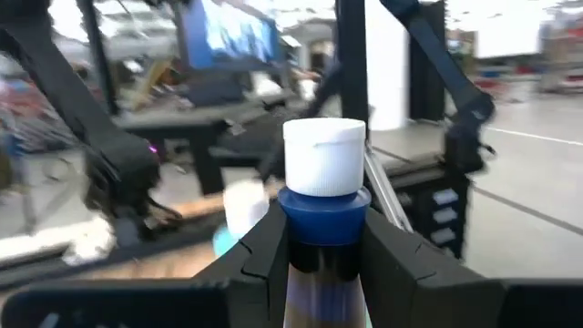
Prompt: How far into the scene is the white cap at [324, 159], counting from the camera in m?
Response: 0.09

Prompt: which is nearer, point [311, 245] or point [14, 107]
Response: point [311, 245]

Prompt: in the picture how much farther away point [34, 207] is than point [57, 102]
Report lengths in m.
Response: 2.50

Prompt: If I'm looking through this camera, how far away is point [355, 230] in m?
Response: 0.09

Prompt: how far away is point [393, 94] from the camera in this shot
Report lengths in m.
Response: 3.82

